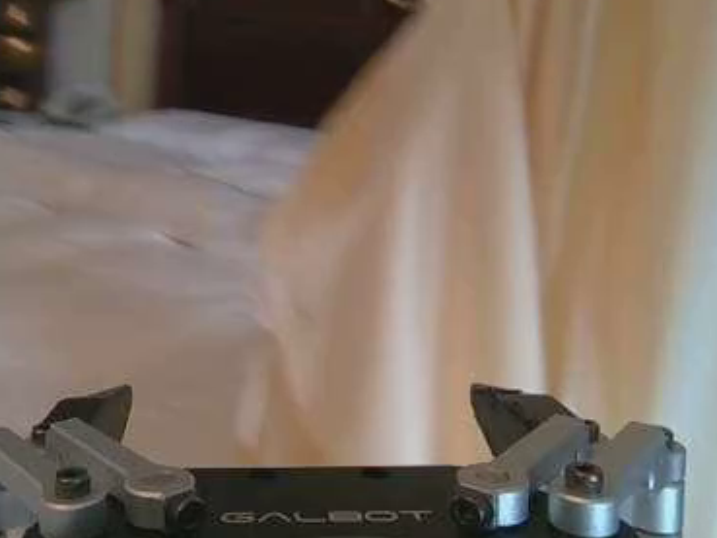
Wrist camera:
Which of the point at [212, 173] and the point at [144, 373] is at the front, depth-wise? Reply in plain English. It looks like the point at [144, 373] is nearer.
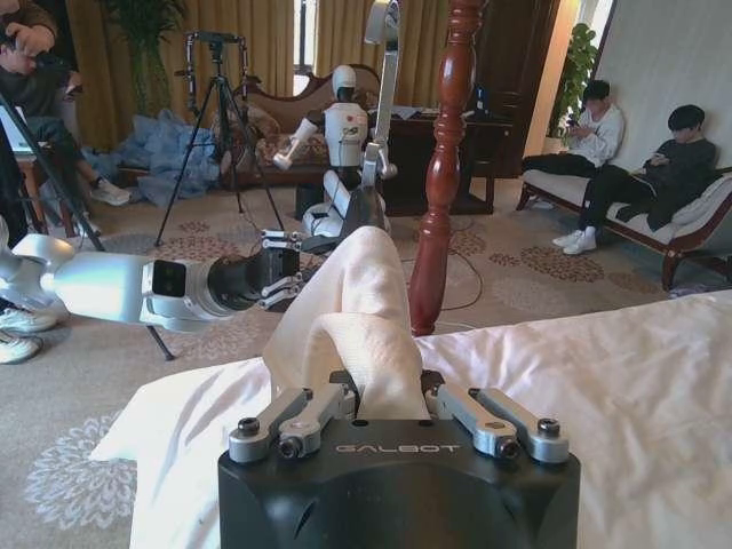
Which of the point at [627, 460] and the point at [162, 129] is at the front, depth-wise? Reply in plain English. It looks like the point at [627, 460] is nearer.
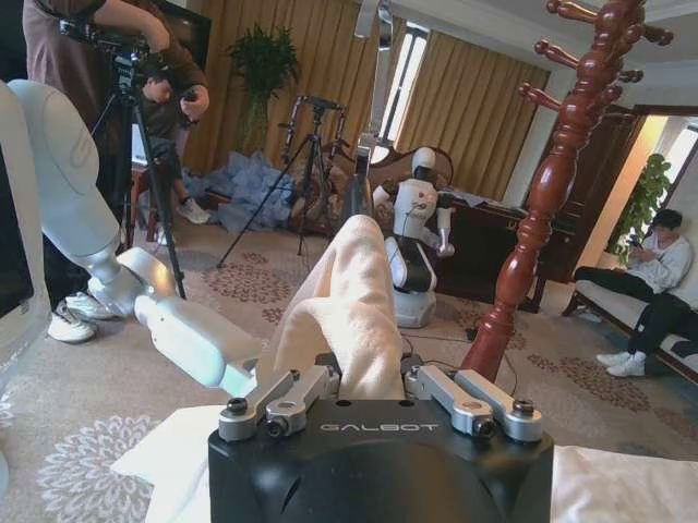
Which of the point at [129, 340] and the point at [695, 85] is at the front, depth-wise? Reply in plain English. It looks like the point at [129, 340] is nearer.
